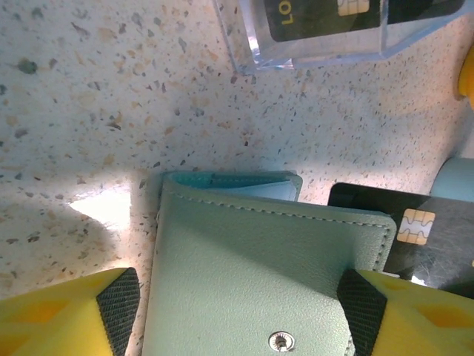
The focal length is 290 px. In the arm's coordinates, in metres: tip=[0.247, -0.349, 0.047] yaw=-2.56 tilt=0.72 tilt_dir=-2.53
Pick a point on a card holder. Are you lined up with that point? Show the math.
Card holder: pixel (252, 274)
Going straight down, the gripper lands at: (239, 282)
Error right in the picture ≈ 0.004 m
Error up in the picture ≈ 0.002 m
Picture right, in the arm's axes = (cos(yaw), sin(yaw)) = (cos(-2.56), sin(-2.56)) = (-0.836, -0.549)
Picture up, in the arm's axes = (-sin(yaw), cos(yaw)) = (0.549, -0.836)
Move = error right · picture right + error up · picture up = 0.004 · (-0.836, -0.549) + 0.002 · (0.549, -0.836) = (-0.002, -0.004) m
Goal = tip + move = (0.247, -0.349) + (-0.002, -0.004) = (0.245, -0.353) m
Length of the move = √((-0.002)² + (-0.004)²) = 0.004 m
Lined up (within 0.02 m)? 0.004 < 0.02, so yes
